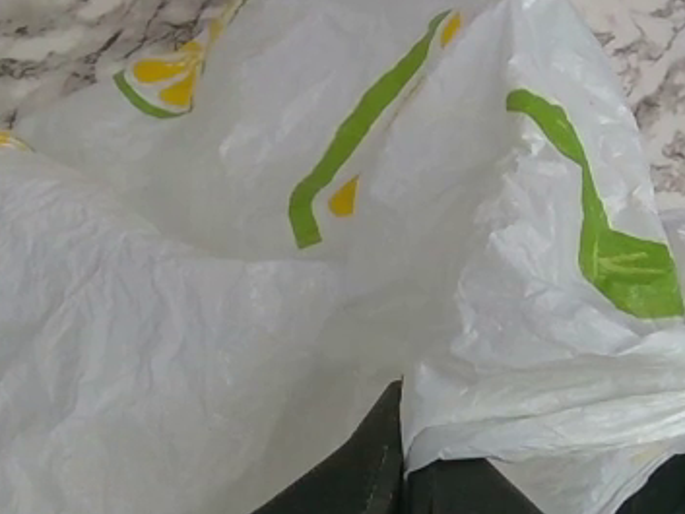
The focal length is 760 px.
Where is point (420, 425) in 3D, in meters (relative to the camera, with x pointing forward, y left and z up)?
(0.104, -0.011, -0.023)

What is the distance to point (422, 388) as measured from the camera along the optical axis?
10.5 cm

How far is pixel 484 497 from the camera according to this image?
0.09m

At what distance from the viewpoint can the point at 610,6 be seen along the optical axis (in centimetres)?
46.4

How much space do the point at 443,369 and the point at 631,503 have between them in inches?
15.31

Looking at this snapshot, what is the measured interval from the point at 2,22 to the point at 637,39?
35.5 cm

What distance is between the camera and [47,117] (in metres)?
0.32

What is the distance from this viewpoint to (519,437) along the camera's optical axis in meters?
0.10

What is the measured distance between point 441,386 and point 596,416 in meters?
0.02

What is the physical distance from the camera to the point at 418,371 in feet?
0.35

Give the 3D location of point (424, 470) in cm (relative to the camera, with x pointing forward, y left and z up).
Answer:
(10.0, -1.1, -2.9)

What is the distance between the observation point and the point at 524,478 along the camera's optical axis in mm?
108

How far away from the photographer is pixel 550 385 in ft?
0.34

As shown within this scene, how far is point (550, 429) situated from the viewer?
10.4 centimetres

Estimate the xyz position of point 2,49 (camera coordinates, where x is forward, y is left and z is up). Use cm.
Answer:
(32.4, 13.2, 8.1)

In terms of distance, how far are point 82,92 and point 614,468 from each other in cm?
26.9
